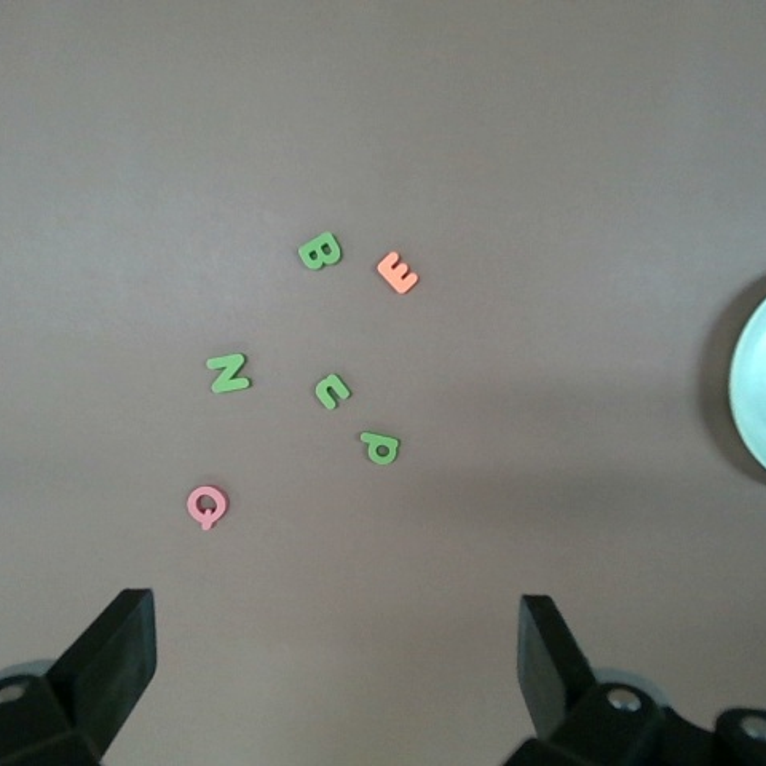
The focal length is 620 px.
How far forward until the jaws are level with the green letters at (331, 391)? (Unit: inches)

15

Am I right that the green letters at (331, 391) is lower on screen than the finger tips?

no

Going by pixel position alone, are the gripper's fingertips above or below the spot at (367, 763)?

above

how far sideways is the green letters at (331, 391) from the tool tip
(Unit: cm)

left by 3

